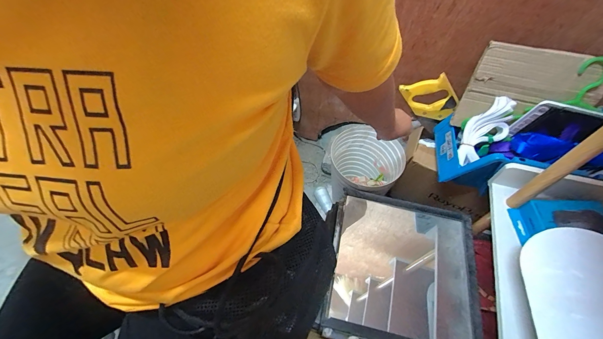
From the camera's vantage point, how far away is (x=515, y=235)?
54.4 centimetres

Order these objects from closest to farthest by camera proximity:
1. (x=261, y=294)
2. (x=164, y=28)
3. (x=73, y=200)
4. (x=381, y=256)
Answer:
(x=164, y=28) < (x=73, y=200) < (x=261, y=294) < (x=381, y=256)

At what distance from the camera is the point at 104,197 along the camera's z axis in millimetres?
141

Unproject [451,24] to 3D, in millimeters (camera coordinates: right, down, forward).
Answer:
(385, -372, 701)

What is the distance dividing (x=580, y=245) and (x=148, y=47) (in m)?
0.655

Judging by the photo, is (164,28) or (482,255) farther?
(482,255)

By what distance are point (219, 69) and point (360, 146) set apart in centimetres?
81.5

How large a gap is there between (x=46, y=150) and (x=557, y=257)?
67.3cm

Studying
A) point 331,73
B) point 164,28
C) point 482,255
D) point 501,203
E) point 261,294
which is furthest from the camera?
point 482,255

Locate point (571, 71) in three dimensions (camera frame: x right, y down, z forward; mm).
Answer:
(583, -211, 591)

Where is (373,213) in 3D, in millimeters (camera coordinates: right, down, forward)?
(390, 239, 1483)

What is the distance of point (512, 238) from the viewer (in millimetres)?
542

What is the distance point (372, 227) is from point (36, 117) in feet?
5.270

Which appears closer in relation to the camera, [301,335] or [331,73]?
[331,73]

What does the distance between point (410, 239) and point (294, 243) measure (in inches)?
54.83

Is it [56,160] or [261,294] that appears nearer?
[56,160]

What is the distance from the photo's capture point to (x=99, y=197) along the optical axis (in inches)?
5.52

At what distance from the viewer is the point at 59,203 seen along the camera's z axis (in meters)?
0.143

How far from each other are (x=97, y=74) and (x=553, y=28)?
36.64 inches

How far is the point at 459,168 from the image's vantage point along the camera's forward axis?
653 millimetres

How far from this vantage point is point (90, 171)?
5.35 inches

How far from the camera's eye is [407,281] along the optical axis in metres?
1.058

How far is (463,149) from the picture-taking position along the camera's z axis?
69.1cm
